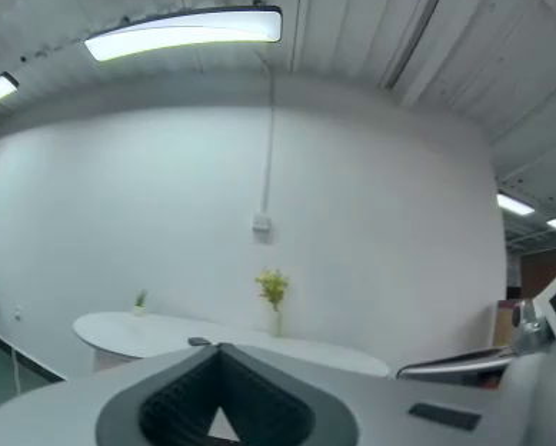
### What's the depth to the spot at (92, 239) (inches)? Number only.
38

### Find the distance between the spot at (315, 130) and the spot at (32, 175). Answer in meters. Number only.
2.12

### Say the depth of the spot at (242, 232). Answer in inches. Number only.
44

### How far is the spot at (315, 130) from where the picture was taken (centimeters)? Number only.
131

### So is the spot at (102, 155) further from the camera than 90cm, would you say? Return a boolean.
True

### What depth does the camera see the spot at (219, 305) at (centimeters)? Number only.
101

